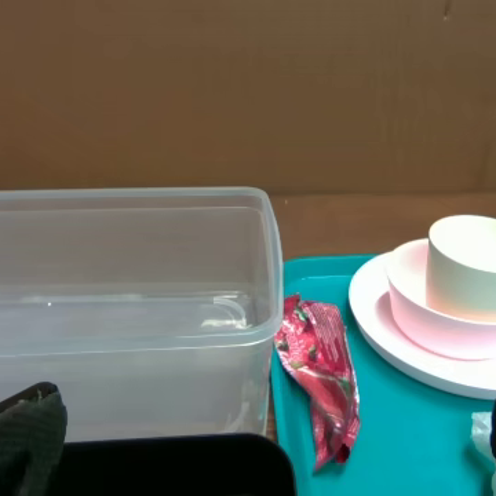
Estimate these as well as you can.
How far is the bowl at pixel [459, 336] from the end effector fingertips?
25 centimetres.
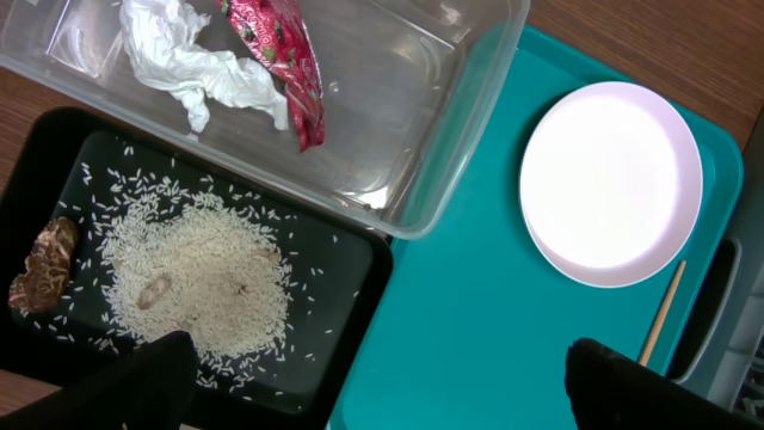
How far is the red wrapper at pixel [281, 54] from the end effector fingertips?
26 centimetres.
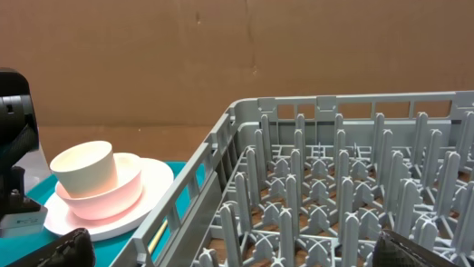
How far is the pinkish bowl at pixel [126, 191] from the end effector fingertips?
33 centimetres.
